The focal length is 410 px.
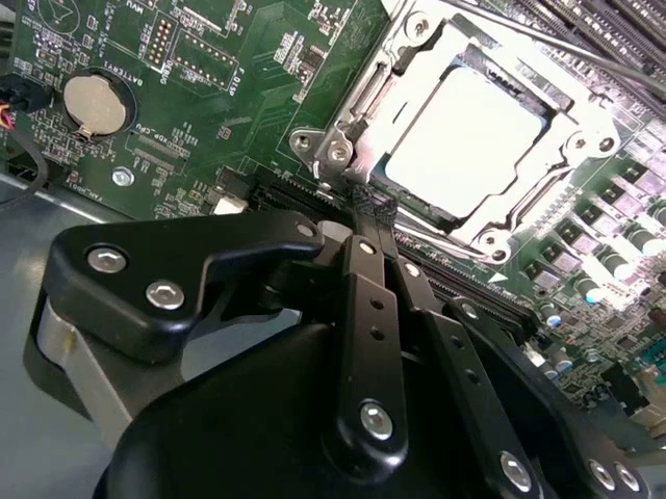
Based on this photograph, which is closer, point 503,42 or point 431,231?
point 503,42

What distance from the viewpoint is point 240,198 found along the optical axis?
0.465 feet

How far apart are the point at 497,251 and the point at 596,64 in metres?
0.07

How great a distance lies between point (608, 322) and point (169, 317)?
8.00 inches

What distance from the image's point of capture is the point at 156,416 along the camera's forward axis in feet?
0.18

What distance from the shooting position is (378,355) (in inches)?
2.99

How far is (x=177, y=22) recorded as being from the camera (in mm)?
128

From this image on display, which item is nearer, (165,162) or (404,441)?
(404,441)

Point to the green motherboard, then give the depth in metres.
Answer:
[209,124], 0.145 metres

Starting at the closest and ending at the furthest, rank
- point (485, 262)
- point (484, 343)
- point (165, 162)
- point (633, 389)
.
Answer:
point (484, 343)
point (165, 162)
point (485, 262)
point (633, 389)

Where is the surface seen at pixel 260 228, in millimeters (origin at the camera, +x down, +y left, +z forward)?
(-5, 18, 103)

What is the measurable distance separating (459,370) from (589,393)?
186 millimetres

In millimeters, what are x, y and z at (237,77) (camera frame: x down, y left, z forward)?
(-56, 31, 136)

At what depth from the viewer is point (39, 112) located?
0.14 metres

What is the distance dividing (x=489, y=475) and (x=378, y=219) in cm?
9.3

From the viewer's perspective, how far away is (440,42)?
12.4 centimetres

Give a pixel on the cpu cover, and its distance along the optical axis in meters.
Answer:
[415,73], 0.129 meters

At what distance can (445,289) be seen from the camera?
179 mm

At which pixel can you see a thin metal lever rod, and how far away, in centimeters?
(543, 37), 12.8 centimeters

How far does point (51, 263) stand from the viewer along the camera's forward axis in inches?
2.69
